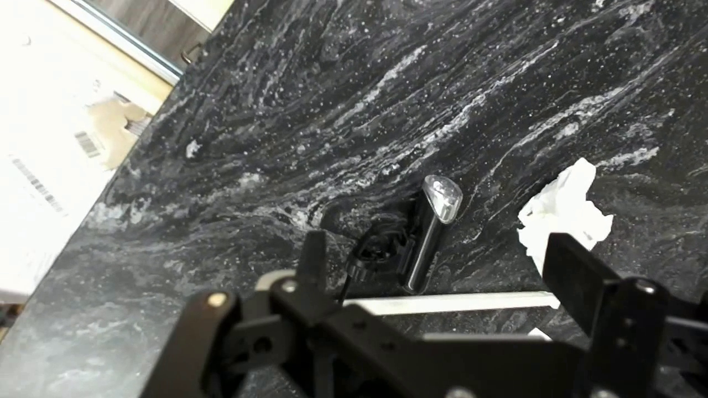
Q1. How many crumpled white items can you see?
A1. There is one crumpled white item.

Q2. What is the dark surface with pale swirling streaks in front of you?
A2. It is a countertop or tabletop with a marble-like pattern.

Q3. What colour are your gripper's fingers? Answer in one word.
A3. Black

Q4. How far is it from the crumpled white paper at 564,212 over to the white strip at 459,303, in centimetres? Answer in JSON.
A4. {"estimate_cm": 13.1}

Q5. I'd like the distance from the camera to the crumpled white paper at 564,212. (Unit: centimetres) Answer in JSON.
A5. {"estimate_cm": 31.2}

